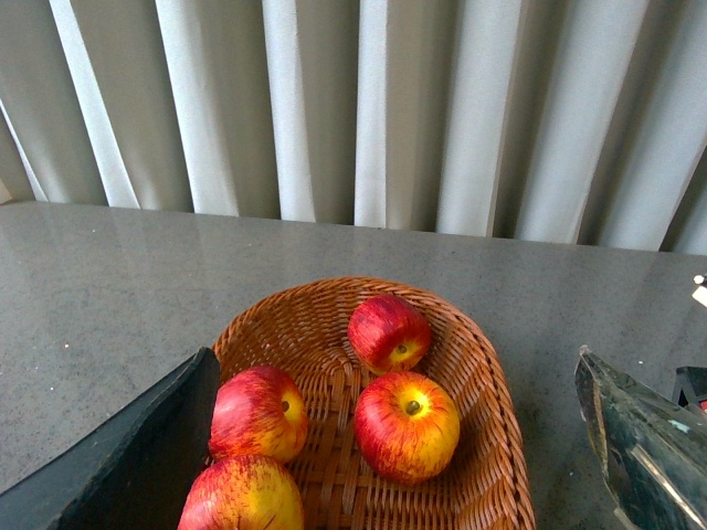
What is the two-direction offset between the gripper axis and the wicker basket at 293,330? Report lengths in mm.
You'd move 66 mm to the left and 195 mm down.

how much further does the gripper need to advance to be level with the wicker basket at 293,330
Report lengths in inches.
I'd say 10.4 in.

